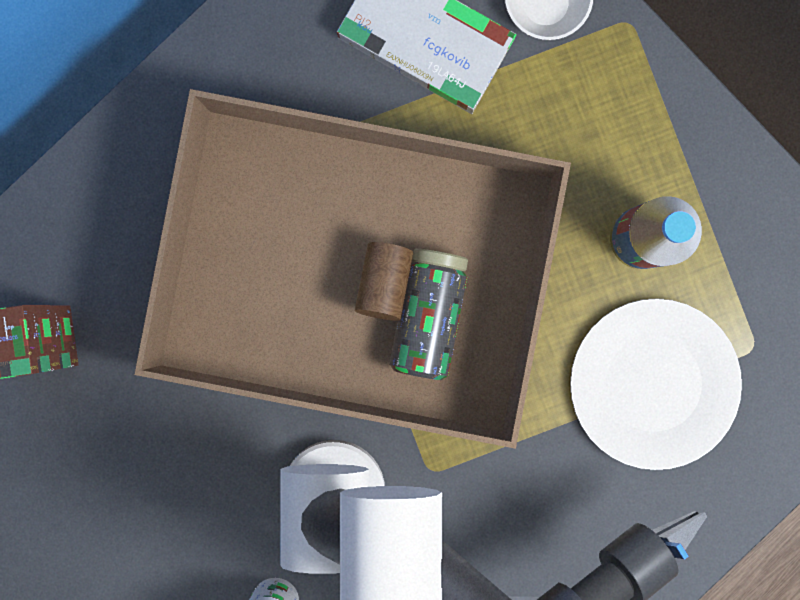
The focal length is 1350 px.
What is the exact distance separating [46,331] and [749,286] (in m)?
0.77

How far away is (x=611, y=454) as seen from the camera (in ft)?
4.88

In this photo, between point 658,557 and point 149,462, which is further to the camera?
point 149,462

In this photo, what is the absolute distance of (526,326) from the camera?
1464 millimetres

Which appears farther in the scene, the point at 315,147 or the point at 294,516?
the point at 315,147

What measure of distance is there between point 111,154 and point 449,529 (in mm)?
566

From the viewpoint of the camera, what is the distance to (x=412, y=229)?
1.51 meters

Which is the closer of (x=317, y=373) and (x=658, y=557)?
(x=658, y=557)

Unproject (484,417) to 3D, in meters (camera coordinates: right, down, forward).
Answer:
(0.094, 0.131, 1.505)

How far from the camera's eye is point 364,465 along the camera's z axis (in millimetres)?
1474

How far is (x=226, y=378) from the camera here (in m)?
1.50

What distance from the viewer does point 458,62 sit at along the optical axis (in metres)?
1.47

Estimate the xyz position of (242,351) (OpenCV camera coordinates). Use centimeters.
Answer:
(-17.6, 5.8, 150.5)

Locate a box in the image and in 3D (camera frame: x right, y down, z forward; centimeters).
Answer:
(36, 339), at (-36.4, 4.0, 135.1)

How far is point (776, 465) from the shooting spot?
1.51 m

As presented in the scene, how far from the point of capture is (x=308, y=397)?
4.772 ft

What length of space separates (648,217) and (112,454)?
25.43 inches

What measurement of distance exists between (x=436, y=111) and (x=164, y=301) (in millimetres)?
368
